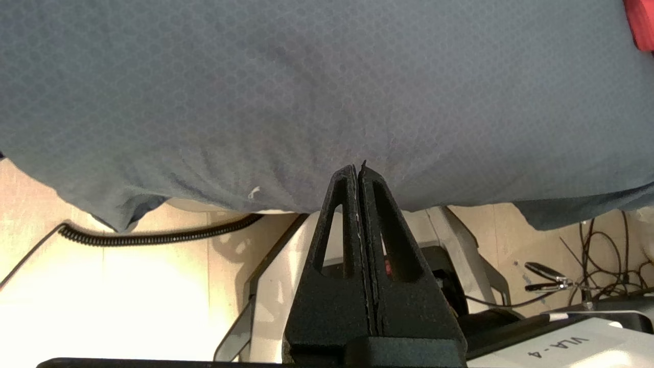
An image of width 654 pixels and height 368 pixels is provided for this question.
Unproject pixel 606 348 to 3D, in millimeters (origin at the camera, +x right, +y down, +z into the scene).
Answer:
(226, 125, 261)

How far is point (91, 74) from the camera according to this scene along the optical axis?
0.185 m

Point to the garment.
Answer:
(641, 23)

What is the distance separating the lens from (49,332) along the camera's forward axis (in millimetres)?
626

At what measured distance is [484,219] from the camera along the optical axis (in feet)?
3.078

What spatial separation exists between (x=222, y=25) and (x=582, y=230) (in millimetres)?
1294

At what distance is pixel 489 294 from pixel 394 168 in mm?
488

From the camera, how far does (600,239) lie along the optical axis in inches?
43.57

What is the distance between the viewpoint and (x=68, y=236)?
63.9 centimetres

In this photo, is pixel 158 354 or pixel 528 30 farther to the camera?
pixel 158 354

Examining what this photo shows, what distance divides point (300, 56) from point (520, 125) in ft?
0.694

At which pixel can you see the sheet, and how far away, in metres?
[306, 92], 0.221 metres

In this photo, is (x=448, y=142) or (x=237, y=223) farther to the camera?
(x=237, y=223)

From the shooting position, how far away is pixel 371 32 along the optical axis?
236 millimetres

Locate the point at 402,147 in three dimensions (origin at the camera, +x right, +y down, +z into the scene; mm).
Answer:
(62, -34, 260)

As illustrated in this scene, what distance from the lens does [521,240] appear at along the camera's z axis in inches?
39.29

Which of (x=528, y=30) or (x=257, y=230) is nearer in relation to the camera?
(x=528, y=30)

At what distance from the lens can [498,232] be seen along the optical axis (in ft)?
3.203

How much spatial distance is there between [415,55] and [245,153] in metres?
0.147
